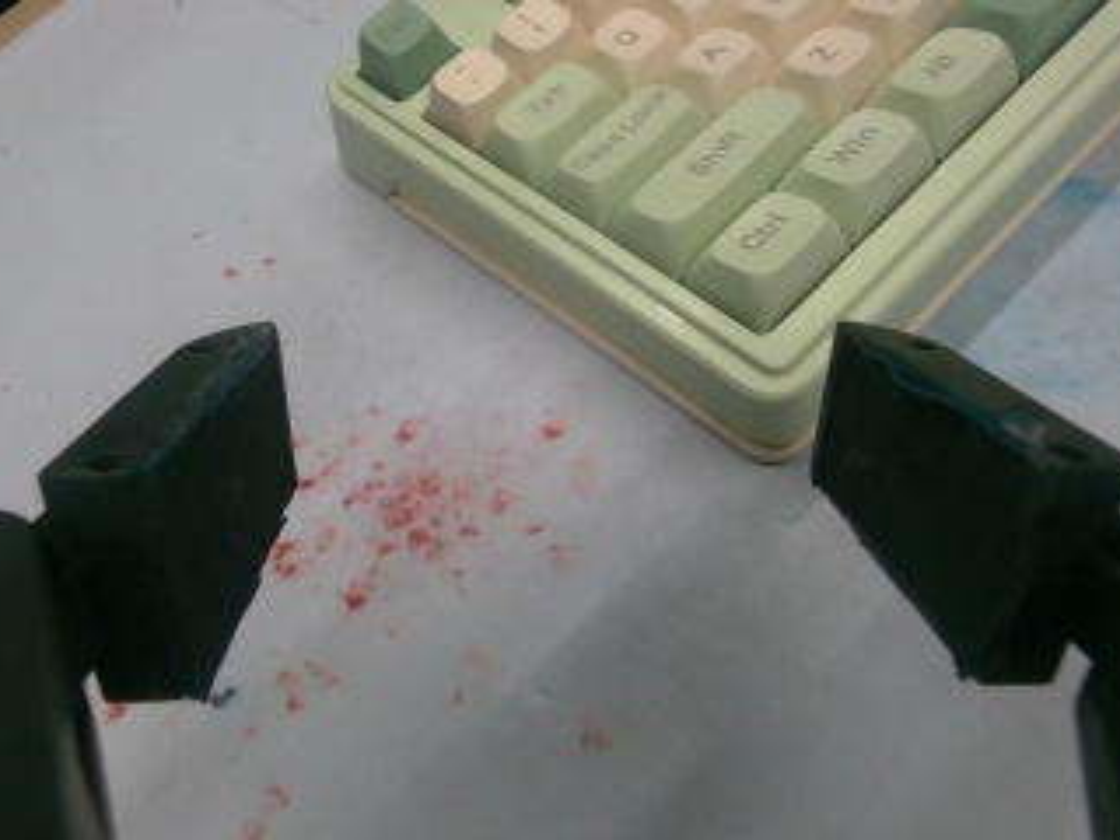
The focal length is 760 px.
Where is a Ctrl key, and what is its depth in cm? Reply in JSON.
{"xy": [764, 264], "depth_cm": 12.2}
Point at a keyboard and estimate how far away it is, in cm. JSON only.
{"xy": [733, 173], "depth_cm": 13.3}
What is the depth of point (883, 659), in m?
0.115
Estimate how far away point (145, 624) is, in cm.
7.5
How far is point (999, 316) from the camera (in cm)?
13.7
